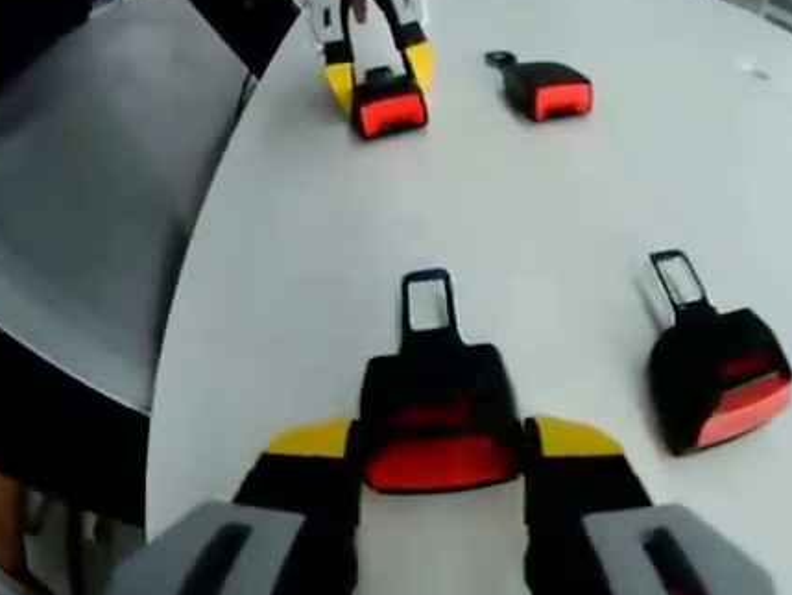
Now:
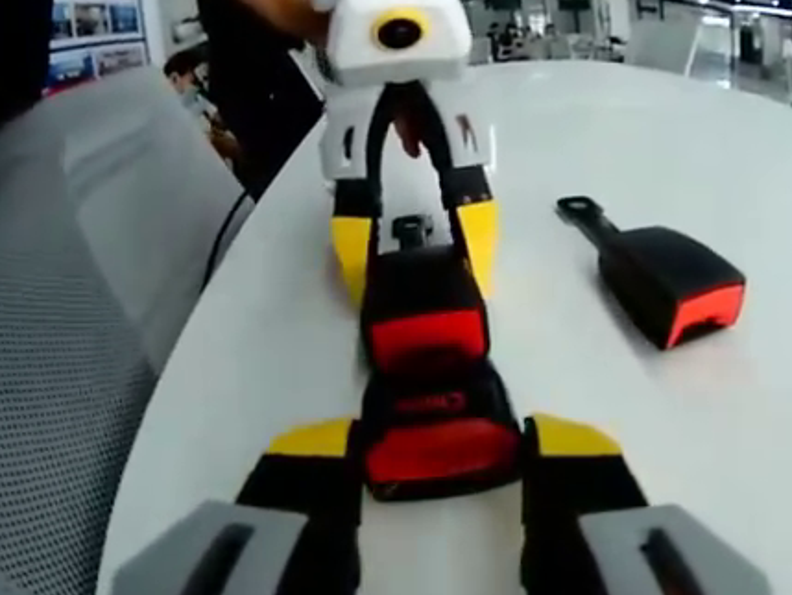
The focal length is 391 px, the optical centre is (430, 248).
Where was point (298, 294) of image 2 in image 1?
[305, 119]
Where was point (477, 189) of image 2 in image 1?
[416, 36]
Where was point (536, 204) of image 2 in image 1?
[470, 58]
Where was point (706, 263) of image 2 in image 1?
[565, 75]
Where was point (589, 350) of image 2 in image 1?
[489, 124]
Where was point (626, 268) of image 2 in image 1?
[514, 80]
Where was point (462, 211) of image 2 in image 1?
[409, 51]
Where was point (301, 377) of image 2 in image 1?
[314, 154]
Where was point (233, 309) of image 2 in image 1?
[260, 136]
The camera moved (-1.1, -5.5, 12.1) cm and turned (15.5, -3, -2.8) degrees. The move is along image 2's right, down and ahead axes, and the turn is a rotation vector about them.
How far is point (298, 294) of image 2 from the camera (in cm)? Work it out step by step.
Match in image 1: (305, 119)
Lens distortion: too large to triangulate
Estimated depth ~ 22.1 cm
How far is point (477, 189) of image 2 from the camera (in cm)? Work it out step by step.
Match in image 1: (416, 36)
Lens distortion: too large to triangulate
Estimated depth ~ 19.7 cm
